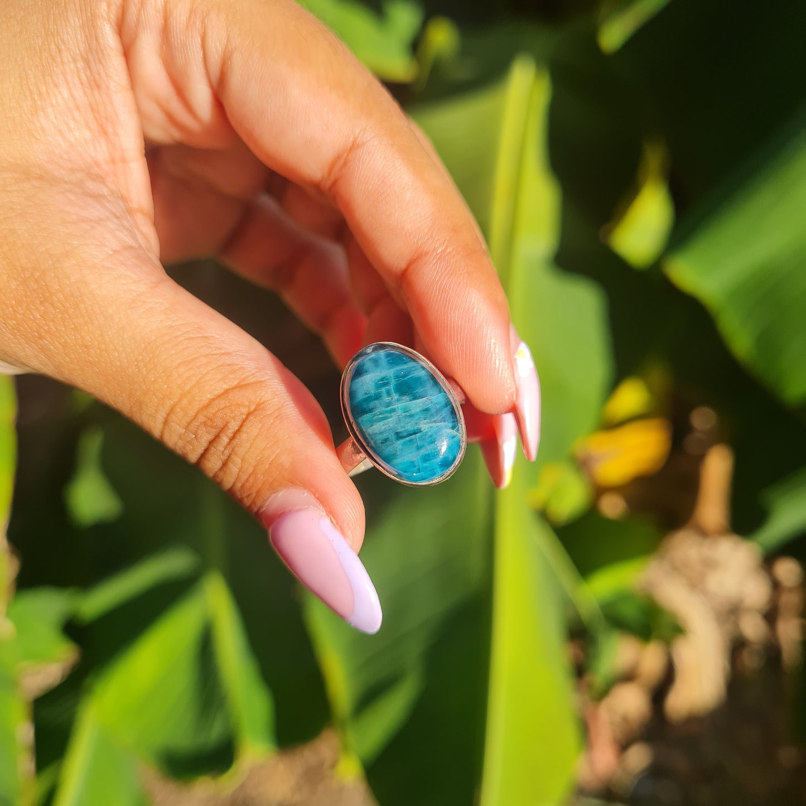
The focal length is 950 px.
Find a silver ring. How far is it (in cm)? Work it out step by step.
Location: (400, 416)
Edge pixels: (363, 348), (436, 483)
Size in pixels = sqrt((436 - 363)^2 + (483 - 348)^2) = 153 px
Real size ≈ 2.2 cm
Distance = focal length * real size / size in pixels = 950 * 2.2 / 153 = 13.7 cm
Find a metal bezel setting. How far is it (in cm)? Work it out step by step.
Location: (354, 427)
Edge pixels: (357, 353), (447, 477)
Size in pixels = sqrt((447 - 357)^2 + (477 - 353)^2) = 153 px
Real size ≈ 2.2 cm
Distance = focal length * real size / size in pixels = 950 * 2.2 / 153 = 13.7 cm
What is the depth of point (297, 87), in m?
0.143
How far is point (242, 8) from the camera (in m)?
0.141
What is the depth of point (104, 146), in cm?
14.1
